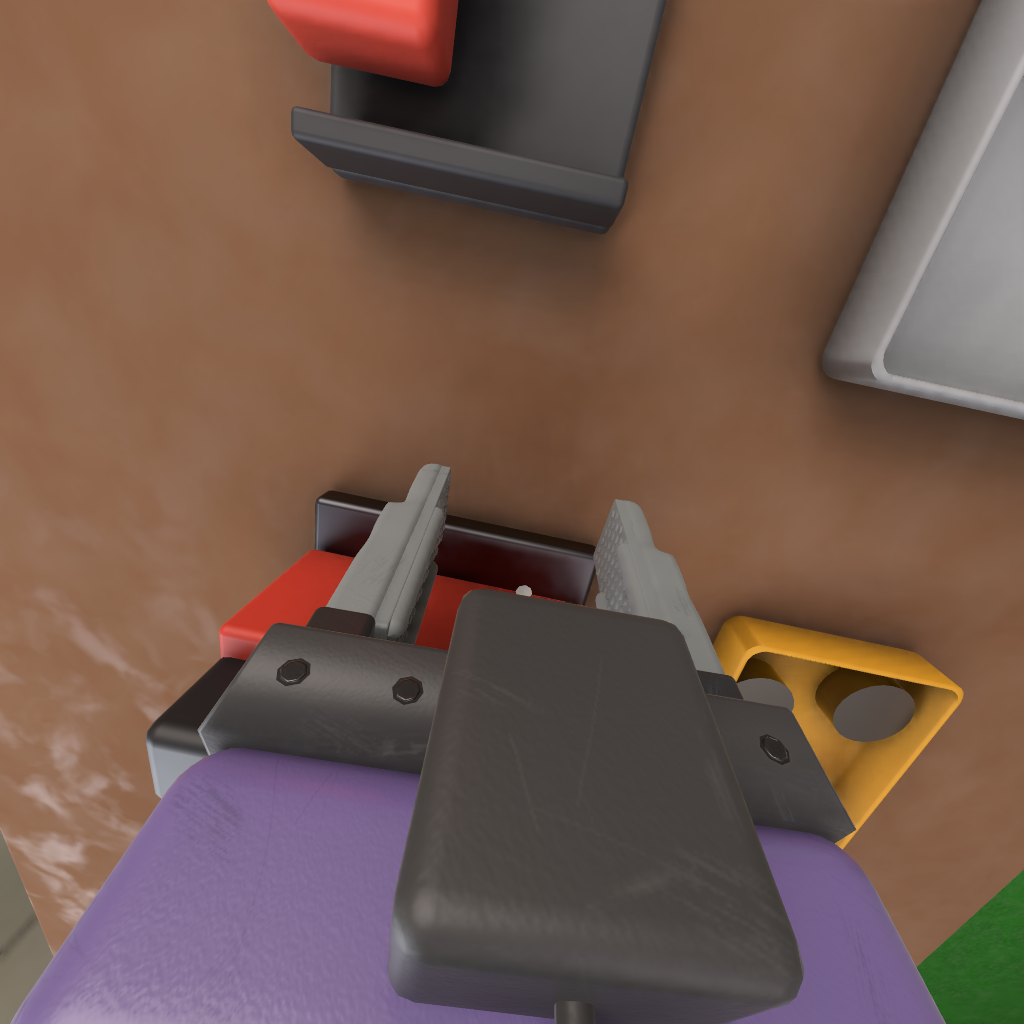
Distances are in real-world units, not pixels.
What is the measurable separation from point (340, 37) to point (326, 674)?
158mm

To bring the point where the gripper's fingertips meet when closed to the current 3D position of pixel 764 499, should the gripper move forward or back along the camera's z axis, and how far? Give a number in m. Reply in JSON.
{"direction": "forward", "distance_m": 0.023}

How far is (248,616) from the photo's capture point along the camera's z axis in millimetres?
140

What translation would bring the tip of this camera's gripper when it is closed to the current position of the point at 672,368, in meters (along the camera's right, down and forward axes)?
(0.059, -0.058, 0.007)

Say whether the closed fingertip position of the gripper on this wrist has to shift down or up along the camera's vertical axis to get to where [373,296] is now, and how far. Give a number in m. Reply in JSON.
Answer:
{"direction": "up", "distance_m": 0.086}

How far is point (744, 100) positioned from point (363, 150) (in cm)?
12.4

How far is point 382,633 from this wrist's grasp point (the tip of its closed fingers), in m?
0.08

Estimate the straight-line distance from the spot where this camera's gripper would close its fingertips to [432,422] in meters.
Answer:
0.06

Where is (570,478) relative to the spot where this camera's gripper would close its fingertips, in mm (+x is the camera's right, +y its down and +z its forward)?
(21, -16, 26)

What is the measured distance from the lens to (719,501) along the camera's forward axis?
0.18 meters

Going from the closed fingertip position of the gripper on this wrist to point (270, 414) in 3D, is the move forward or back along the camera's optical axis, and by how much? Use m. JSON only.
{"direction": "forward", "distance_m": 0.024}

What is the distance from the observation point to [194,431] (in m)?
0.19

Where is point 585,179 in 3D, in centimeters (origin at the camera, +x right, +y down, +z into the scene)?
(2.1, -9.6, 11.9)

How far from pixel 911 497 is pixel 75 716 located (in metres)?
0.48

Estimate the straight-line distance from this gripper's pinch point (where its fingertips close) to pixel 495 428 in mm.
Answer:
44

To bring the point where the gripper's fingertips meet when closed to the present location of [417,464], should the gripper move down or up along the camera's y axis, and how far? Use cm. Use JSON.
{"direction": "up", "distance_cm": 2.2}

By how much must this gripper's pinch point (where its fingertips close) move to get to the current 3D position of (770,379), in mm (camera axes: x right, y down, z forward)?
(98, -53, 6)

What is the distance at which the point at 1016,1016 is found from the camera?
1699mm

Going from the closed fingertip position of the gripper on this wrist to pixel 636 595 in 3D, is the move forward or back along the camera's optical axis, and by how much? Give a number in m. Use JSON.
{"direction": "back", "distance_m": 0.048}

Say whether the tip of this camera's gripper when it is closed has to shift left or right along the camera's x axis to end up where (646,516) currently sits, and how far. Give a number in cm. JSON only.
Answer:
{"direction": "right", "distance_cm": 5.6}
